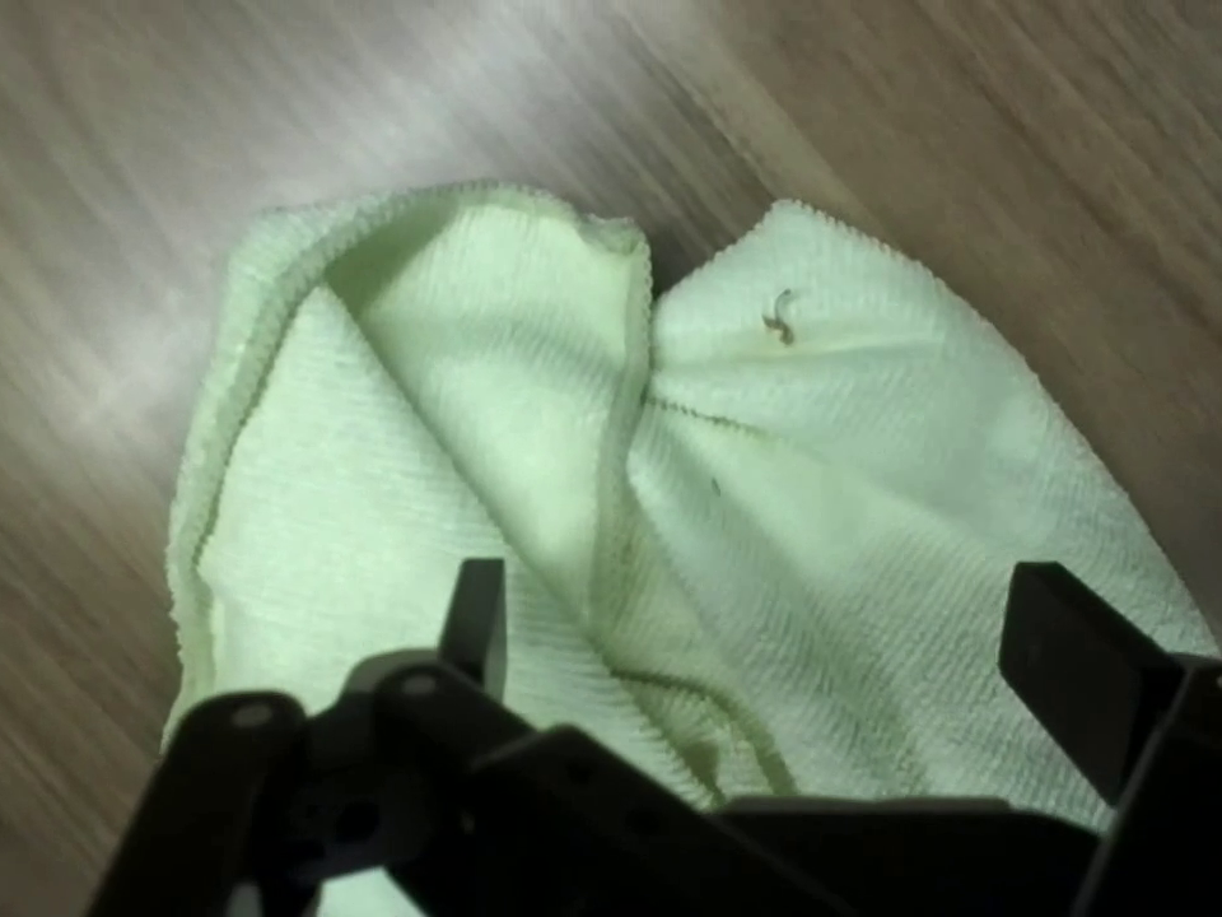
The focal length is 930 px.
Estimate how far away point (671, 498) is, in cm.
17.7
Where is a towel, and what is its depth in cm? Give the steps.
Pixel: (761, 462)
Opposite edges: (182, 469), (1145, 527)
Size in pixels = sqrt((1145 - 182)**2 + (527 - 469)**2) = 965 px
Real size ~ 18.9 cm
Distance = focal length * real size / size in pixels = 930 * 18.9 / 965 = 18.2 cm
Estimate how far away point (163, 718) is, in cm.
23.8
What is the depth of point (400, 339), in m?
0.182
